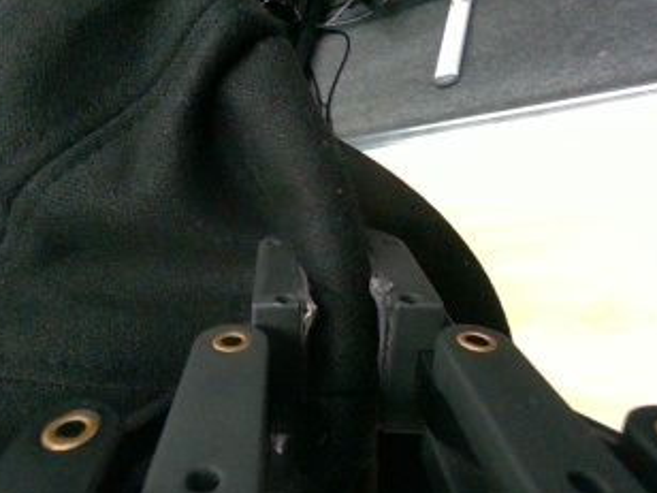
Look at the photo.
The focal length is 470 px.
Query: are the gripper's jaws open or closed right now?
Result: they're mostly closed, with a fold of the black fabric pinched between them.
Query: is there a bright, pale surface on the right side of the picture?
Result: yes, there's a bright pale surface over on the right.
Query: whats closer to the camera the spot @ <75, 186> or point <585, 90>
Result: spot @ <75, 186>
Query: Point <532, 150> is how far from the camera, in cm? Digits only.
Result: 40.6
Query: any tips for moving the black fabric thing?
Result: lift slowly and don't snag it
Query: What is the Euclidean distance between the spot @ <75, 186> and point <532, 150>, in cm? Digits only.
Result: 37.7
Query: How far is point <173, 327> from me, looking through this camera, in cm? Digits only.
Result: 11.3
